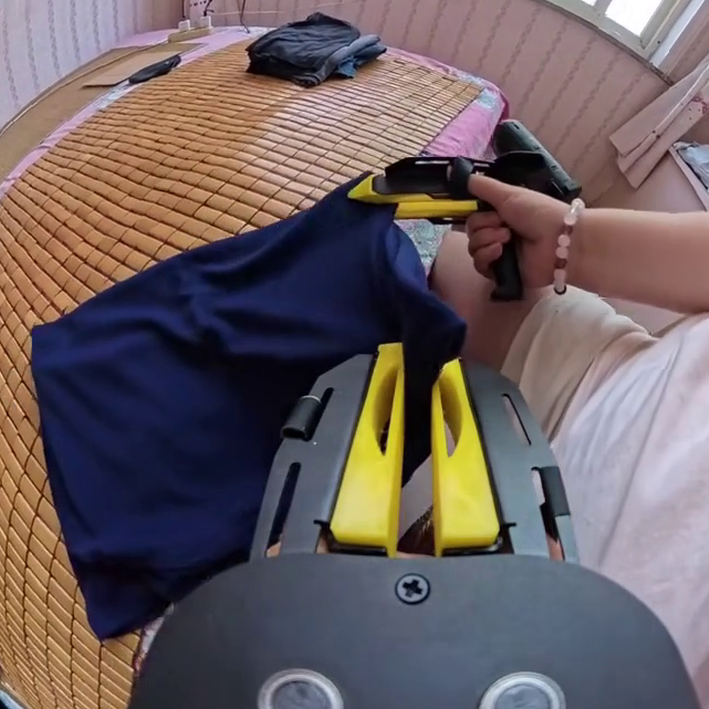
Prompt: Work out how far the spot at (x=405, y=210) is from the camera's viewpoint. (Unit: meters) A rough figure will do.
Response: 0.23 meters.

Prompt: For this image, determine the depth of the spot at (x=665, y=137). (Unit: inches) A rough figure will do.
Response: 25 inches.

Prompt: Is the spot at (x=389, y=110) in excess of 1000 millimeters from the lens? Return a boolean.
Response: False

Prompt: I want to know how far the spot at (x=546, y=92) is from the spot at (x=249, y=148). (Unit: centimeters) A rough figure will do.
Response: 151 centimeters.

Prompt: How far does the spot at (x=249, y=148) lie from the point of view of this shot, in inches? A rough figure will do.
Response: 17 inches.

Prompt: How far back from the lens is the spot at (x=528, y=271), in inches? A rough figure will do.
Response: 9 inches.

